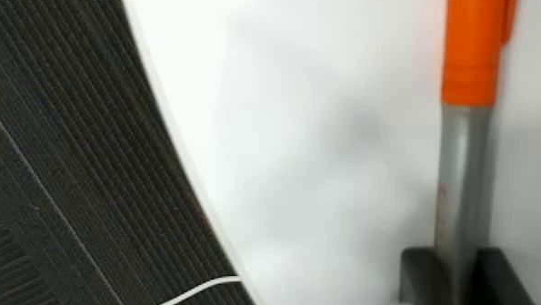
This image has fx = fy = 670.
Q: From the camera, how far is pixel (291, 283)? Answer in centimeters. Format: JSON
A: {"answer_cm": 19.2}
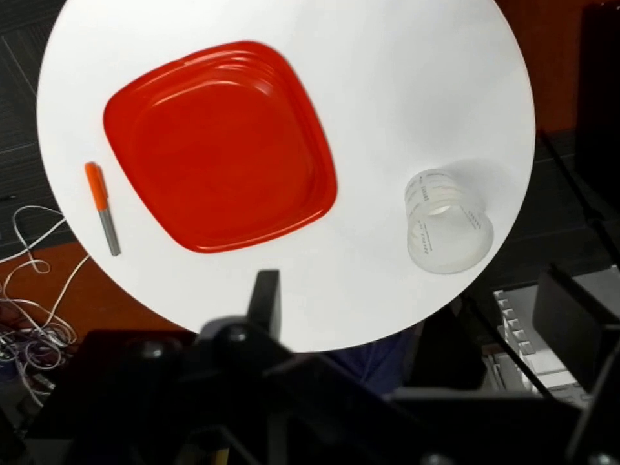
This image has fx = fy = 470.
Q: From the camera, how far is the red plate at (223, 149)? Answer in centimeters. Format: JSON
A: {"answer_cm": 57.7}
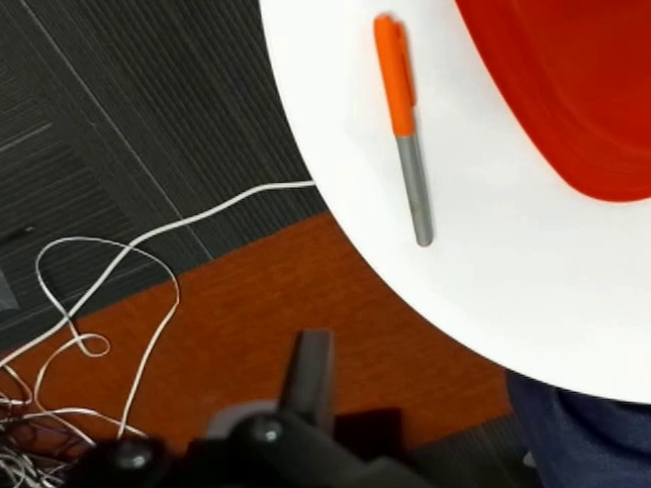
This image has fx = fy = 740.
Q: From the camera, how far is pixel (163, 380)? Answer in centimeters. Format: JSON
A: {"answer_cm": 147.9}
